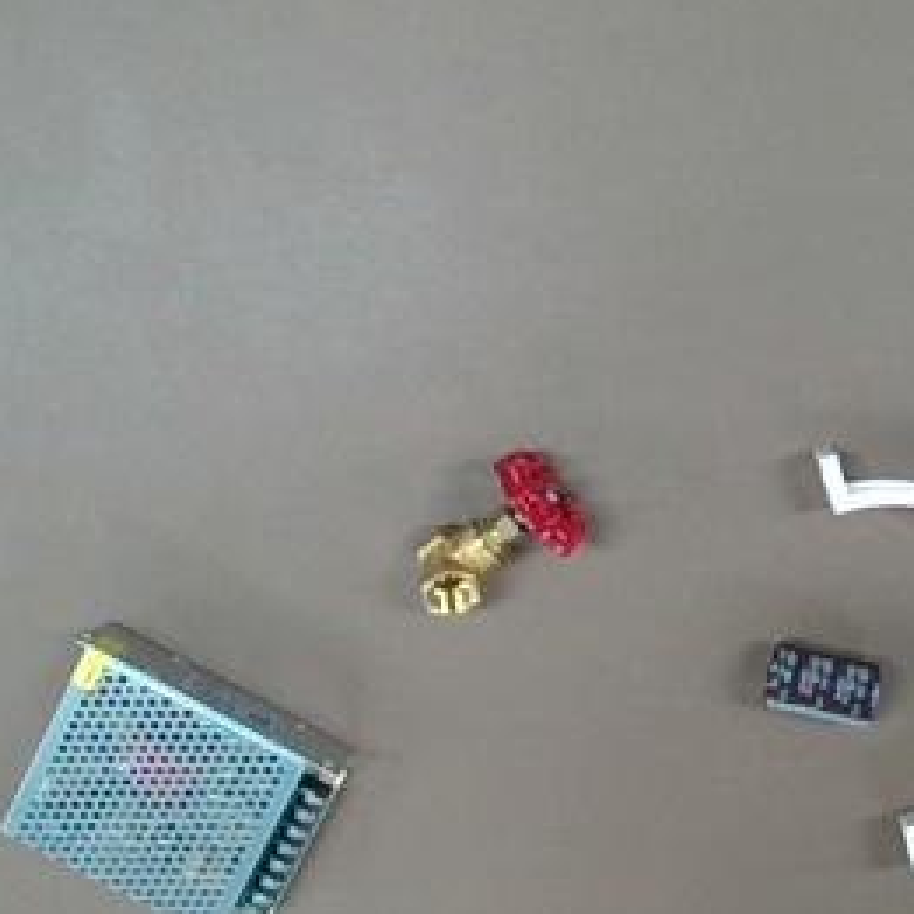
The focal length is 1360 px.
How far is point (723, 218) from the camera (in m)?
0.590
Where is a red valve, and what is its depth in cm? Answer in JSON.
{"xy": [541, 506], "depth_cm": 57.9}
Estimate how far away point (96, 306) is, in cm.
60.3
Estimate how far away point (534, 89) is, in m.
0.583
